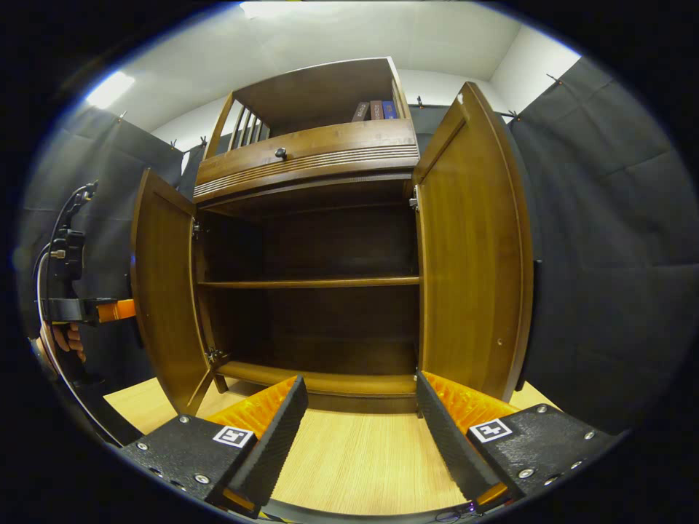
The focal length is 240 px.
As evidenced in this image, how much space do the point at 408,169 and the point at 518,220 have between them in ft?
1.098

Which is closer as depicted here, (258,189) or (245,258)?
(258,189)

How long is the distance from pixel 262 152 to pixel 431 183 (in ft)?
1.278

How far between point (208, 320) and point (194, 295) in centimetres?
10.1

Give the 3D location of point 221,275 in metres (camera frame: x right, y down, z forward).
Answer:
(-0.368, 0.042, 0.600)

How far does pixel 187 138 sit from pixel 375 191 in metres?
1.388

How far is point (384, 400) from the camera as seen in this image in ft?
1.683

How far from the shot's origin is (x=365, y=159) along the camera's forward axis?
0.411m

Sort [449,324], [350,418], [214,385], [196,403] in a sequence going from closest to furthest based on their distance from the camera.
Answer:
1. [449,324]
2. [196,403]
3. [350,418]
4. [214,385]

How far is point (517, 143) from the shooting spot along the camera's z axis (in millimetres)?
801

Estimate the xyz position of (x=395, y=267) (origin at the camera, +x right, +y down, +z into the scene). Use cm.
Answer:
(14.8, 2.0, 74.7)

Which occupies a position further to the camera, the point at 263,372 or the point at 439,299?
the point at 263,372

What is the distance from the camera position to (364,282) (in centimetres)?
41.0

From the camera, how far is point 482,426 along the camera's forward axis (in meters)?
0.061

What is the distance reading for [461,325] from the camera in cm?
21.7

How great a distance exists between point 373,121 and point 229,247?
55.7 centimetres

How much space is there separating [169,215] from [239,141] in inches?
18.91

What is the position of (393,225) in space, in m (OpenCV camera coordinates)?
(0.144, -0.138, 0.749)

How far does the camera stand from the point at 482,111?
0.395 ft

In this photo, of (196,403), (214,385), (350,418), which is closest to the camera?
(196,403)

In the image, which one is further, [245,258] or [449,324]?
[245,258]

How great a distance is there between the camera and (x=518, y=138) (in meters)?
0.791

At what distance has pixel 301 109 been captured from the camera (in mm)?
737
